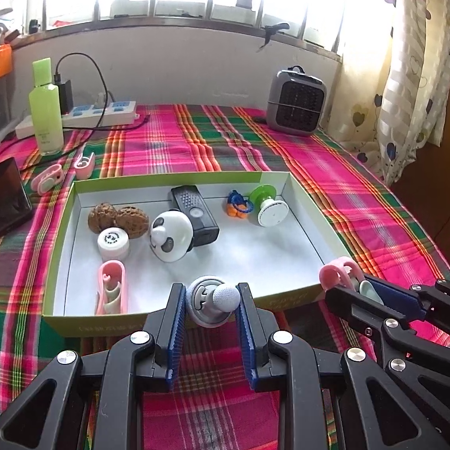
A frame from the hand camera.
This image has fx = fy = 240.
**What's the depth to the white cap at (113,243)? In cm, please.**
19 cm

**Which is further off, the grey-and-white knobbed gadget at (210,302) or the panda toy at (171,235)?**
the panda toy

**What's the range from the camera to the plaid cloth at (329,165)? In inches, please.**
15 in

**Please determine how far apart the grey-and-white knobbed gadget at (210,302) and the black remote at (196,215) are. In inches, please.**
5 in

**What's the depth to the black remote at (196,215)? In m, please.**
0.22 m

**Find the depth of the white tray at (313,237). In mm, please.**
239 mm

